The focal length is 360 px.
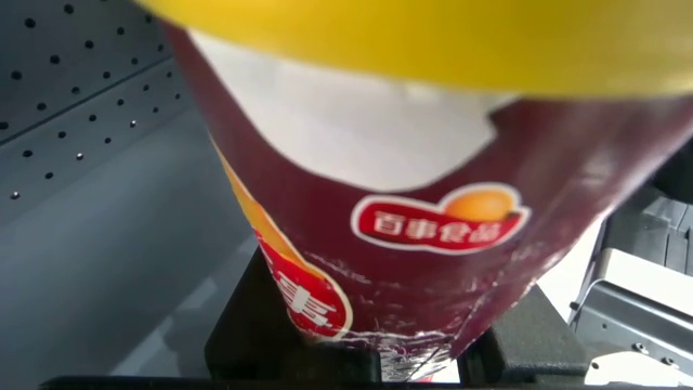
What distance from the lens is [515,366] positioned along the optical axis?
2.53 inches

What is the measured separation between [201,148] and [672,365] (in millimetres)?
518

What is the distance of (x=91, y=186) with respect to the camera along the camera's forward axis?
0.779 feet

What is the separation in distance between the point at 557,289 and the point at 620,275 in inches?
2.74

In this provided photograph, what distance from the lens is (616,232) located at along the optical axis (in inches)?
17.83

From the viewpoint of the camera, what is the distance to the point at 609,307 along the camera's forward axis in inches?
15.92

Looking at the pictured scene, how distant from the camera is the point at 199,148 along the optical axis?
28.0 cm

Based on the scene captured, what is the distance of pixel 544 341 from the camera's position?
68 millimetres

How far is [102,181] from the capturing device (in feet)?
0.792

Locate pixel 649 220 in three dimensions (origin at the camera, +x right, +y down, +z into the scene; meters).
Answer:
(0.414, 0.031, 0.471)

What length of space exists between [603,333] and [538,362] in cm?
44.6

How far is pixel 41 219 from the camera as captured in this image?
0.219m

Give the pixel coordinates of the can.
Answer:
(434,163)

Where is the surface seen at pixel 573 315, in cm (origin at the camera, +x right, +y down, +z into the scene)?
(27.7, 14.3, 42.0)
